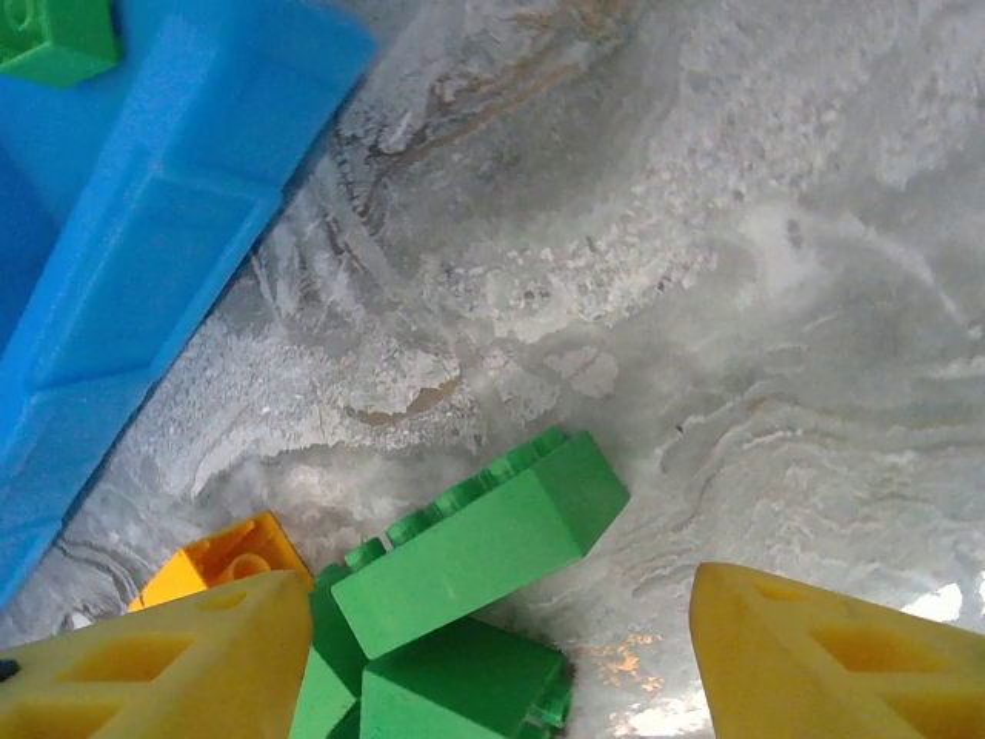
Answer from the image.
1. Give the two-axis move, ignoring depth, that centers the gripper on the green brick at (531, 514). Use millimeters.
Right: 6 mm, then up: 0 mm.
2. Forward gap along the gripper's pointing direction between gripper tips and the green brick at (531, 514) in millimeters?
About 20 mm.
